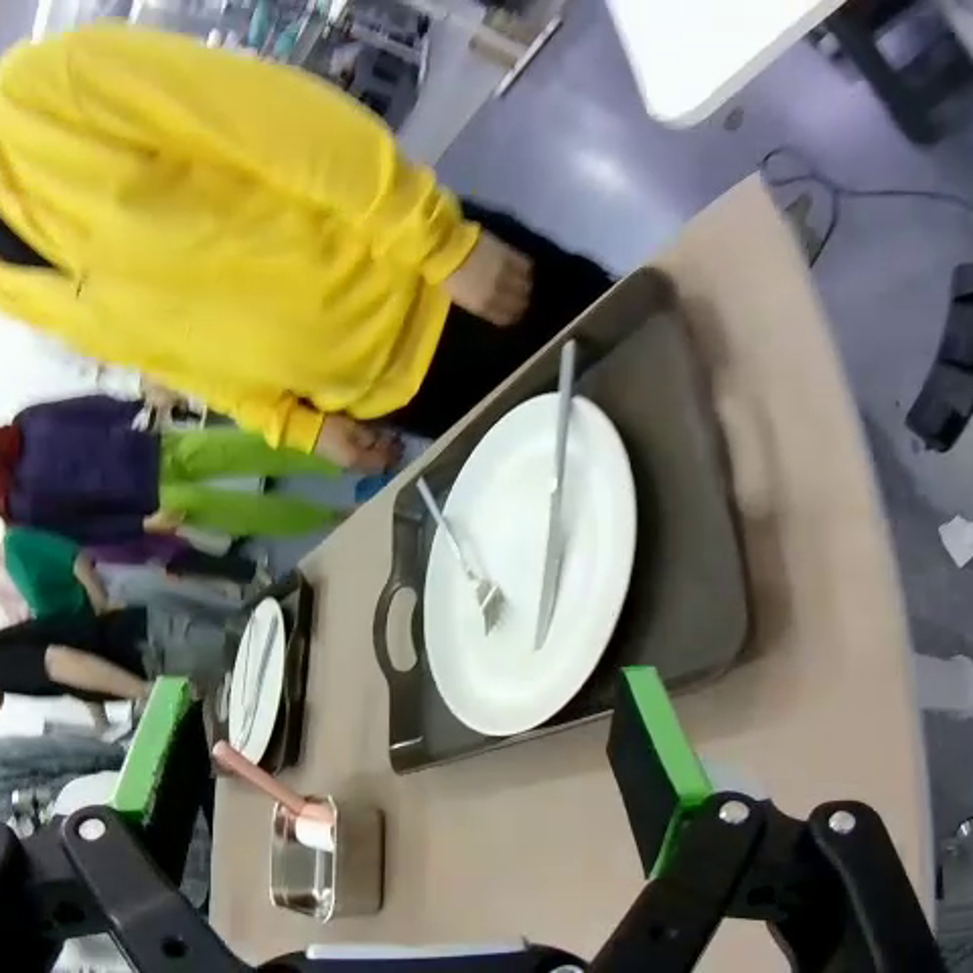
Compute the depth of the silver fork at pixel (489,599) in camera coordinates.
The silver fork at pixel (489,599) appears at a camera distance of 59 cm.
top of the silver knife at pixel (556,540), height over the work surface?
The top of the silver knife at pixel (556,540) is 3 cm above the work surface.
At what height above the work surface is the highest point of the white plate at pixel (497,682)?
Measured up from the work surface, the highest point of the white plate at pixel (497,682) is at 2 cm.
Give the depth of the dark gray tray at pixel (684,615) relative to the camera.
Looking through the camera, the dark gray tray at pixel (684,615) is about 41 cm away.
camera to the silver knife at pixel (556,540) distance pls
The distance from the camera to the silver knife at pixel (556,540) is 53 cm.
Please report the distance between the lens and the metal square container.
The metal square container sits 60 cm from the camera.
